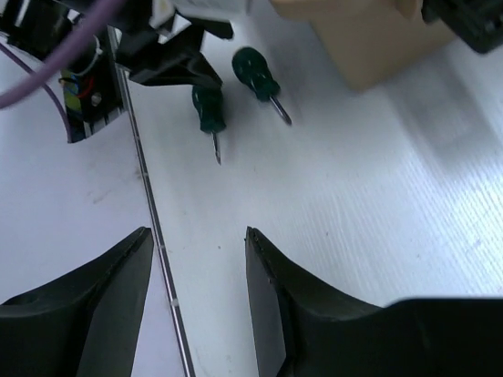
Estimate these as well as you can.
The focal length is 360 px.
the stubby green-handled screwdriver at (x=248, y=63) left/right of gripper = right
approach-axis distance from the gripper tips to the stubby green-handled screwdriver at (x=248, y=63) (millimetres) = 256
